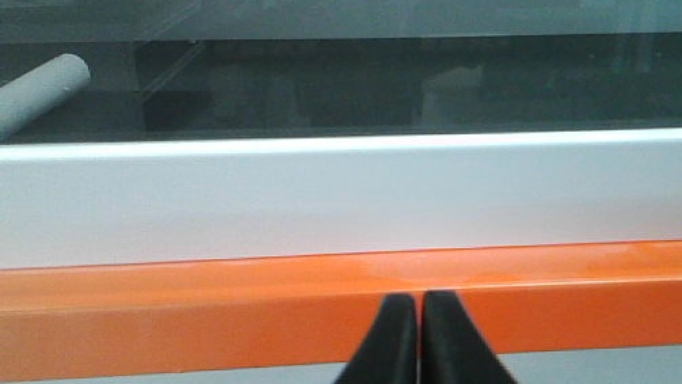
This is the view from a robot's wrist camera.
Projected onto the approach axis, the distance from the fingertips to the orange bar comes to 5.6cm.
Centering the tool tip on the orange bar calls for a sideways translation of 9.4cm to the left.
